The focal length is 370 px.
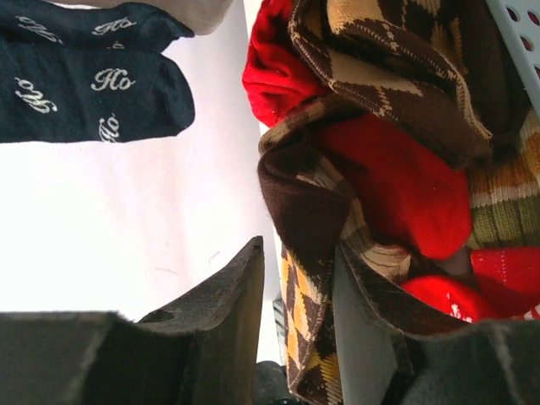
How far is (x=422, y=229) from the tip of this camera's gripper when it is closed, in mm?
54

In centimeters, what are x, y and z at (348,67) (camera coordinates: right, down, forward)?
(3.0, -5.1, 13.5)

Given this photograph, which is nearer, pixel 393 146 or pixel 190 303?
pixel 190 303

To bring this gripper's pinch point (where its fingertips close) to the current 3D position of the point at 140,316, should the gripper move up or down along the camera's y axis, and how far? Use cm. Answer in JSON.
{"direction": "down", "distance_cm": 20.6}

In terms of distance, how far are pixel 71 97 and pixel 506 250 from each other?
284 millimetres

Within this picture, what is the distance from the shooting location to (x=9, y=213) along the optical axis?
0.665 meters

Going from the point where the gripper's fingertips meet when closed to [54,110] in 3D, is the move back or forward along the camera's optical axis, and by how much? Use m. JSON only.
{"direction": "forward", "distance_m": 0.120}

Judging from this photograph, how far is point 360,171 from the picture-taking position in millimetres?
162

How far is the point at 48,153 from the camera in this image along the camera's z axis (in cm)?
68.2

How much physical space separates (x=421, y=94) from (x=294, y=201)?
0.198 ft

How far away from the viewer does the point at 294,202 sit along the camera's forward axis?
0.468 feet

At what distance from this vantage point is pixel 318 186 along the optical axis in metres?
0.149

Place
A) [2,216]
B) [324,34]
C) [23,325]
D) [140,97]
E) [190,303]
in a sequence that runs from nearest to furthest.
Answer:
1. [23,325]
2. [190,303]
3. [324,34]
4. [140,97]
5. [2,216]

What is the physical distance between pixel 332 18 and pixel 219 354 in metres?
0.125

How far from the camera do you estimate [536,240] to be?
0.129 meters

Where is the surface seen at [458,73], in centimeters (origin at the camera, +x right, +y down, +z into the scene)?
(6.9, -4.7, 12.7)

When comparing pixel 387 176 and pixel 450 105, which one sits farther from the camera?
pixel 387 176

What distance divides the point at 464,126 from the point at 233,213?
68.2 cm

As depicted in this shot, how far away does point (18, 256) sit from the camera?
0.669 m

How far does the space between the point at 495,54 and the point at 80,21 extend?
264 mm

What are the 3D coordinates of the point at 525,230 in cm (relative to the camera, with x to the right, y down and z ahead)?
(9.9, 1.1, 13.2)

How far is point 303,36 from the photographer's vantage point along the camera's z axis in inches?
5.59

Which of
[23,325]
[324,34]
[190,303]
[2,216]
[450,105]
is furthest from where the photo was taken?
[2,216]

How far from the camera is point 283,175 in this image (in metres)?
0.150

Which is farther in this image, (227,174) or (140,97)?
(227,174)

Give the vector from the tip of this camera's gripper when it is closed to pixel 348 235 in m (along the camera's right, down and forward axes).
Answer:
(0.021, -0.003, 0.001)

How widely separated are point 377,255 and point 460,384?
0.404ft
